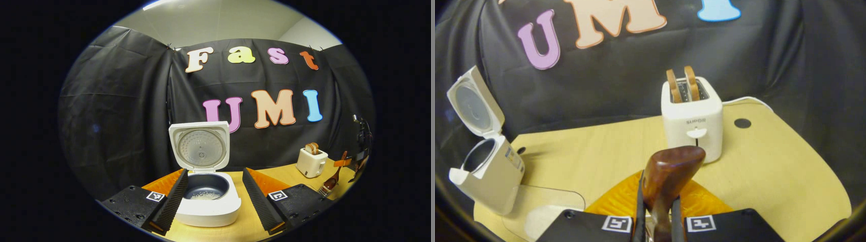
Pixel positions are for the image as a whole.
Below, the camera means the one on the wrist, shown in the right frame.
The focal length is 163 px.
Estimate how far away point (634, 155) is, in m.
0.425
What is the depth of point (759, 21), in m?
0.457
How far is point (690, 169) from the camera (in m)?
0.081
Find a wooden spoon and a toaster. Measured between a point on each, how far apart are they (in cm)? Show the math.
Wooden spoon: pixel (667, 178), depth ≈ 7.9 cm
Toaster: pixel (692, 120), depth ≈ 28.9 cm
Difference in the image plane ≈ 5.8 cm
Depth difference = 28.9 - 7.9 = 21.0 cm
Straight-line distance = √(difference in the image plane² + depth difference²) = √(5.8² + 21.0²) = 21.8 cm
